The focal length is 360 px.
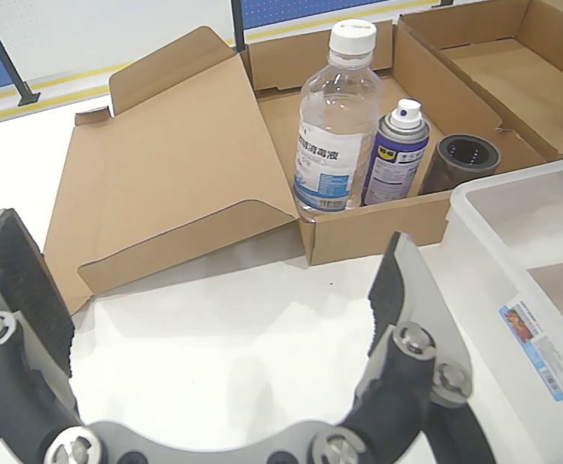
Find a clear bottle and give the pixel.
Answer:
(336, 125)

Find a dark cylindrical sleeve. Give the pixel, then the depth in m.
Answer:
(459, 162), 0.331 m

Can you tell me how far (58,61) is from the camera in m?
2.05

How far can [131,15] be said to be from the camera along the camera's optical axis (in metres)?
2.01

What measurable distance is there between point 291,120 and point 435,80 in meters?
0.17

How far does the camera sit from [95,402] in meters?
0.27

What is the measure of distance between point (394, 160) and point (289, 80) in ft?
0.83

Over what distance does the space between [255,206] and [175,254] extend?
0.257ft

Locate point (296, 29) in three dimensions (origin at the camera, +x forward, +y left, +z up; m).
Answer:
(2.384, -0.110, 1.350)

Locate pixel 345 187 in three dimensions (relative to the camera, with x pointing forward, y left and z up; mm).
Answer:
(334, -55, 39)

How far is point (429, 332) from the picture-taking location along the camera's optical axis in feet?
0.31

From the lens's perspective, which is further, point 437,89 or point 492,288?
point 437,89

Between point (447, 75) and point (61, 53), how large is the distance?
2.44 metres

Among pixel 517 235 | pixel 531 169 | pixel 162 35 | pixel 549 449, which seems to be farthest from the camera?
pixel 162 35

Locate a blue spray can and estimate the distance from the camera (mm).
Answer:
(394,153), 329 mm

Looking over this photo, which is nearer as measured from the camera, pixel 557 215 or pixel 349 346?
pixel 349 346

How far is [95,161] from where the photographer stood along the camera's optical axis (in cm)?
43.3

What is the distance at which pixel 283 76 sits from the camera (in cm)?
51.3

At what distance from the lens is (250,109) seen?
1.313 ft

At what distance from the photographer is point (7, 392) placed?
64 mm
